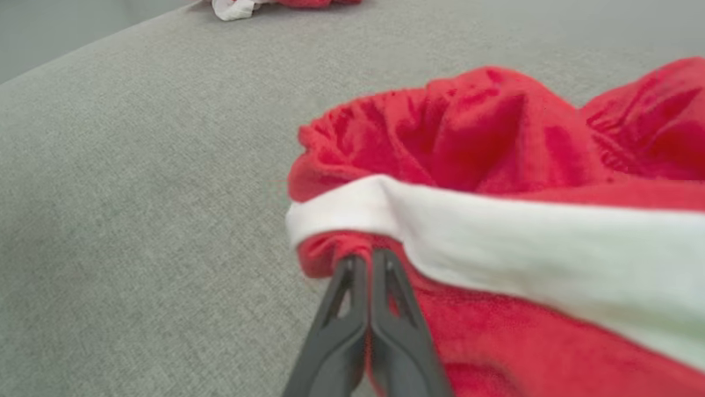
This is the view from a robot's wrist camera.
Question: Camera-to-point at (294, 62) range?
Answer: 30.5 cm

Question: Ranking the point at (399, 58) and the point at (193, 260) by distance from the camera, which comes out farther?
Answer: The point at (399, 58)

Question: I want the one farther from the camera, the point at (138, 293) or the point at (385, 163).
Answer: The point at (138, 293)

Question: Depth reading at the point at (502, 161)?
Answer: 11.8 cm

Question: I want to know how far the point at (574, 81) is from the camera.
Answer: 25.4 cm

